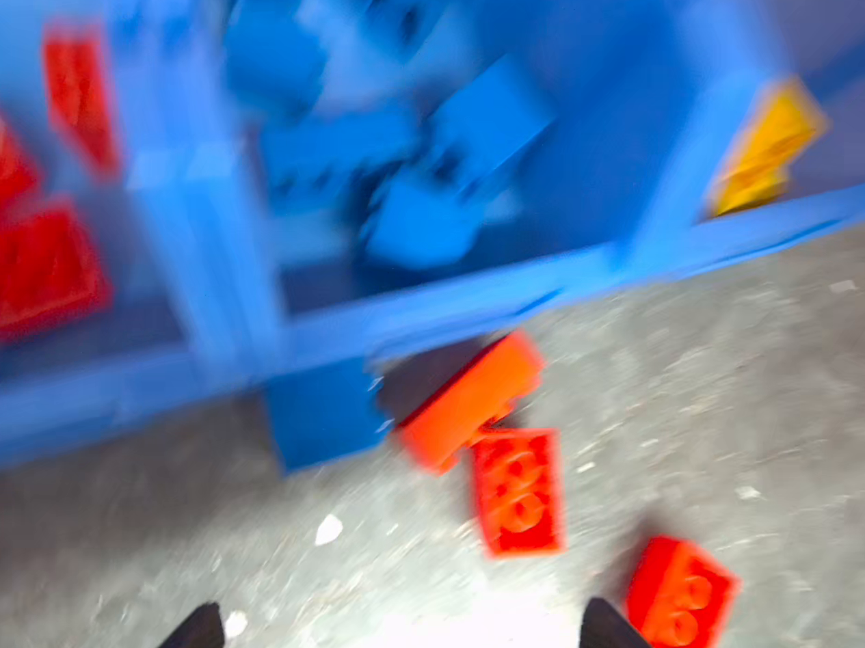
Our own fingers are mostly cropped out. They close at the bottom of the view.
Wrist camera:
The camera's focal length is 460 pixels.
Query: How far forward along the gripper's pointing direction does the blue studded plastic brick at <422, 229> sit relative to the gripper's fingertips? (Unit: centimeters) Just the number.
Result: 12.7
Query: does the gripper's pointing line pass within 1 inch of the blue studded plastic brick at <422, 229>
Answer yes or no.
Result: no
